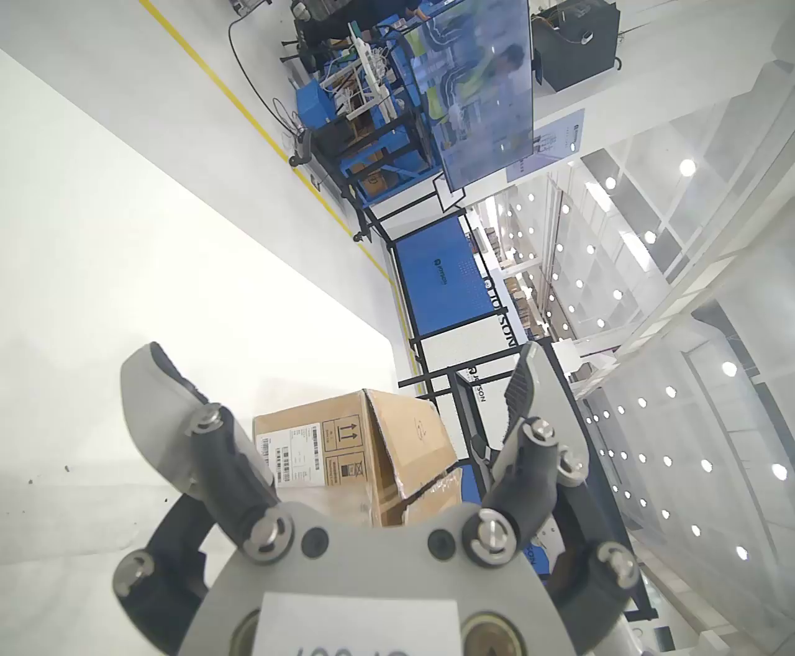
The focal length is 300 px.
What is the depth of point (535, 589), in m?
0.052
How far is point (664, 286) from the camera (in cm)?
366.0
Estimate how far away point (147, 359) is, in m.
0.089
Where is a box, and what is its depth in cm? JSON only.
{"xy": [390, 443], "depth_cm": 27.9}
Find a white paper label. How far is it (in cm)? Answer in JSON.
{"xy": [290, 451], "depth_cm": 30.2}
